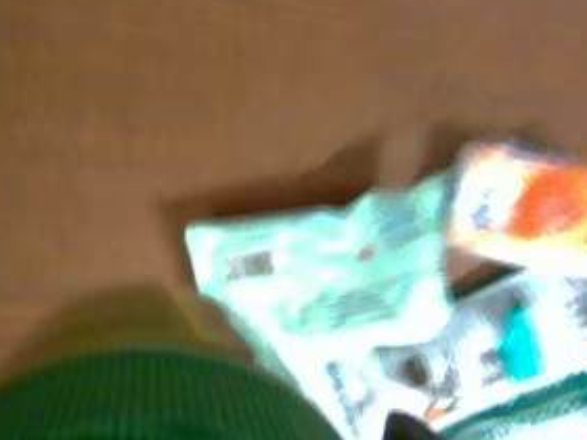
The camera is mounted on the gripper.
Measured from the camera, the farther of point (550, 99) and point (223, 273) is point (550, 99).
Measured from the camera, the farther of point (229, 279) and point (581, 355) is point (581, 355).
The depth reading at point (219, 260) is 31.9 centimetres.
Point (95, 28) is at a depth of 31.6 centimetres.
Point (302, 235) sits 32.7 centimetres from the camera.
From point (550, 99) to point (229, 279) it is 20.5 centimetres.
